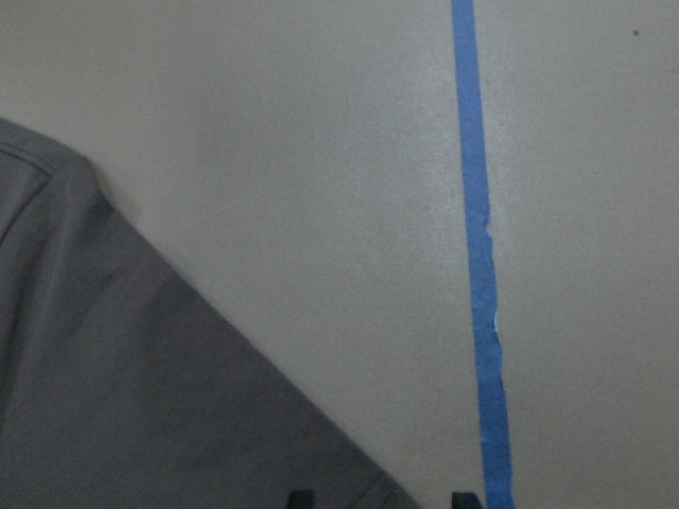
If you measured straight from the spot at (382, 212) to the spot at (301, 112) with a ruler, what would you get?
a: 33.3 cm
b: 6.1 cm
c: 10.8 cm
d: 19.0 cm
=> b: 6.1 cm
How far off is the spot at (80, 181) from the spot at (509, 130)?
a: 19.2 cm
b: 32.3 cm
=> a: 19.2 cm
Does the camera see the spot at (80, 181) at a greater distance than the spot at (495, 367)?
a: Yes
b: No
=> a: Yes
